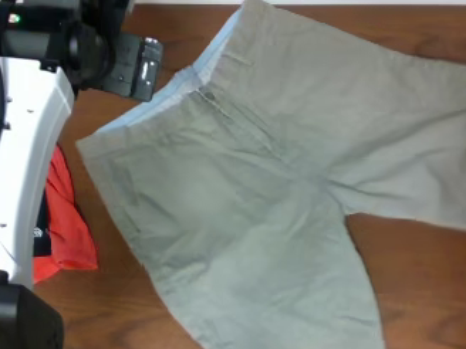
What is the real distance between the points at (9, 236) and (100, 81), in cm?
29.2
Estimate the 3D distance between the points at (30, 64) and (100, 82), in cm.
19.9
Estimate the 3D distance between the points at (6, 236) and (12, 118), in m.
0.093
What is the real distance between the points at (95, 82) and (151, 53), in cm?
7.0
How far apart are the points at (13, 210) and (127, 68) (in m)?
0.282
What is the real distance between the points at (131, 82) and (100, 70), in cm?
4.7
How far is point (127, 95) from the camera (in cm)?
70.8
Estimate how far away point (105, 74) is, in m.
0.691
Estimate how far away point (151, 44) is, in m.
0.713
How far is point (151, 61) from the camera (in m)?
0.710
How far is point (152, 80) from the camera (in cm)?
71.4
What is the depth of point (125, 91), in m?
0.699
